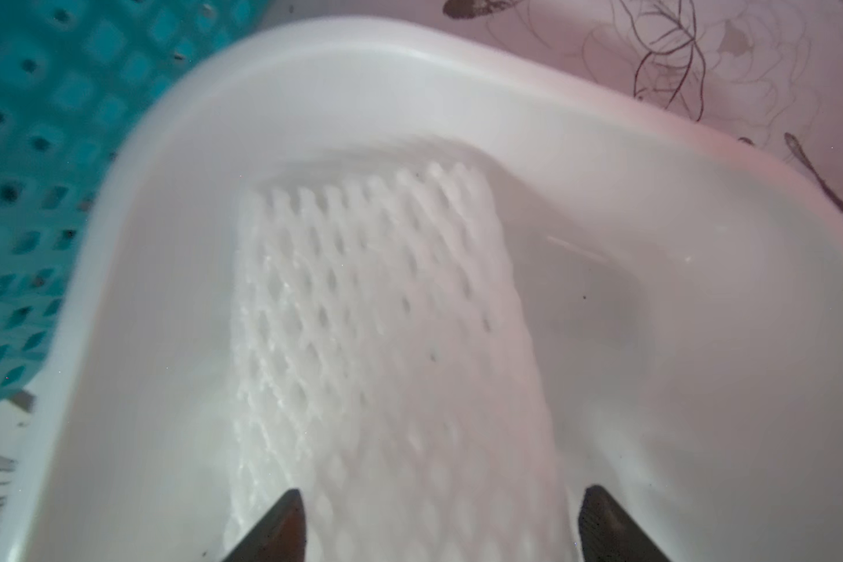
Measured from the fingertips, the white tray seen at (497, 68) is 9.4 cm away.
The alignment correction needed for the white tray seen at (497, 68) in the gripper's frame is 1.0 cm to the right and 9.0 cm up.
